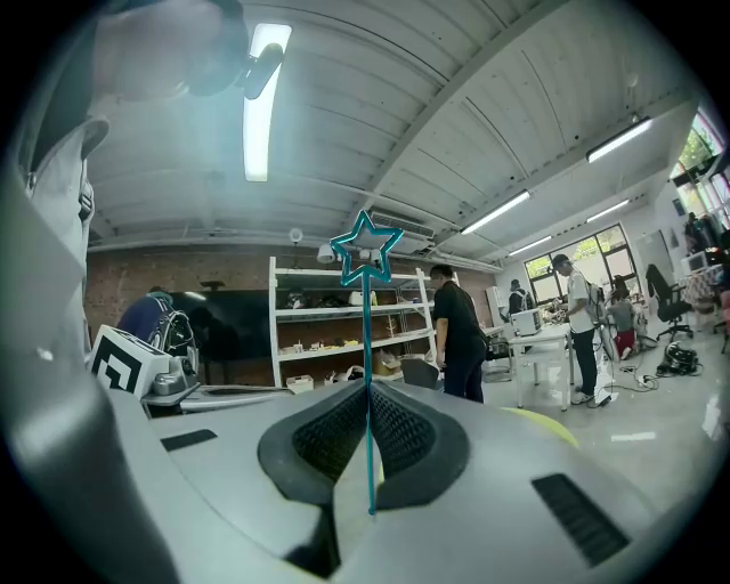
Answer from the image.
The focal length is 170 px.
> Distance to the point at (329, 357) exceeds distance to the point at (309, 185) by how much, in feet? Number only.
1.8
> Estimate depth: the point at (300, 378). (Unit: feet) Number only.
7.6
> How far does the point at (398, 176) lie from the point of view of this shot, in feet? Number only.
7.9
